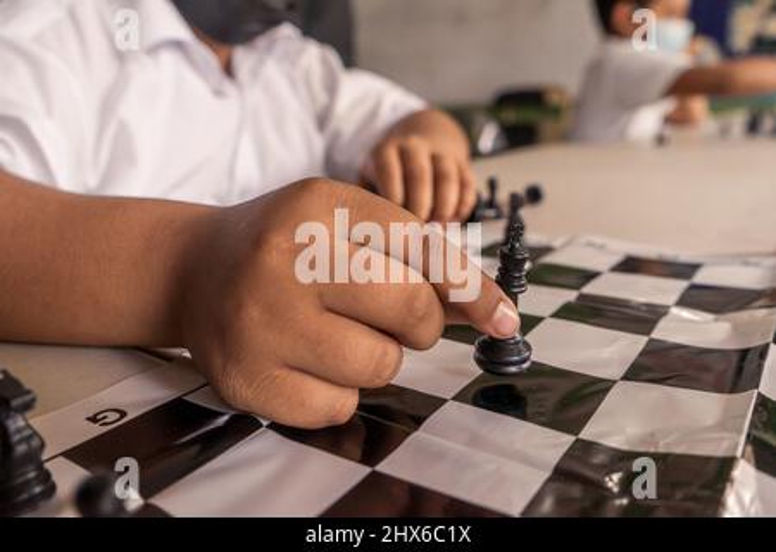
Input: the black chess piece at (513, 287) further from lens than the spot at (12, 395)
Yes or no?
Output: yes
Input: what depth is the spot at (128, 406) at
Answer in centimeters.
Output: 38.1 centimeters
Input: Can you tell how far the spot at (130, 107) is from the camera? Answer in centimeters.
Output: 57.3 centimeters
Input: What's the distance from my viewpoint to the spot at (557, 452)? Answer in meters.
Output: 0.348 meters
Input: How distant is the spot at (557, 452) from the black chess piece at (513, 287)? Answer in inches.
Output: 3.5 inches
